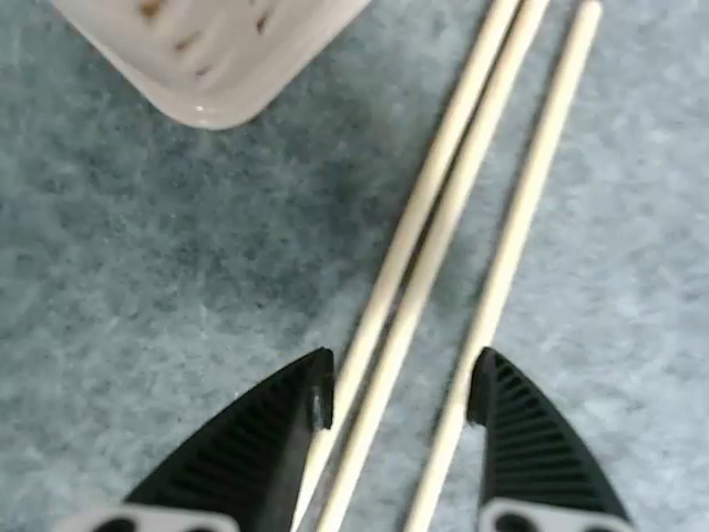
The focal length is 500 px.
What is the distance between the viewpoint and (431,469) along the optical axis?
142 mm

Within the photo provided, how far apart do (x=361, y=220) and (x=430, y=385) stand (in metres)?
0.051

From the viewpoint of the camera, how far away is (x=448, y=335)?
14.2cm

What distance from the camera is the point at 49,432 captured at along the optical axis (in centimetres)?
13.1

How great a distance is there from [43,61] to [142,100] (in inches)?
1.01

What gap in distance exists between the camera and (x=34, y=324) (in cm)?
12.9

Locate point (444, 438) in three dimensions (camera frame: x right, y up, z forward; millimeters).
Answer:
(22, -49, 142)

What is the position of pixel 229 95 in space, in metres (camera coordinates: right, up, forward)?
(-0.034, 0.041, 0.122)

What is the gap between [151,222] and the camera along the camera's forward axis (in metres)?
0.130

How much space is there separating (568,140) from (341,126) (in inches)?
2.54

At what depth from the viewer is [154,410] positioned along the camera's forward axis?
13.4 centimetres

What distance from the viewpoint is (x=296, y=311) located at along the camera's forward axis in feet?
0.447

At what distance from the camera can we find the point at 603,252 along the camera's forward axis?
0.145 m

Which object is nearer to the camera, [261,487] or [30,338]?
[261,487]

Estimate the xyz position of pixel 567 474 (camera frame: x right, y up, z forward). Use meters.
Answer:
(0.034, -0.035, 0.085)

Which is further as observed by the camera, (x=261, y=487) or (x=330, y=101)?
(x=330, y=101)

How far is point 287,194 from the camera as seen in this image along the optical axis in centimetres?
13.4

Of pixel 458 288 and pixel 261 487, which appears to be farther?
pixel 458 288

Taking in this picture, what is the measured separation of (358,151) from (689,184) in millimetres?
98

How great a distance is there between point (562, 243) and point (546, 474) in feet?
0.250

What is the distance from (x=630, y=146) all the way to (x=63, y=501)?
0.185m
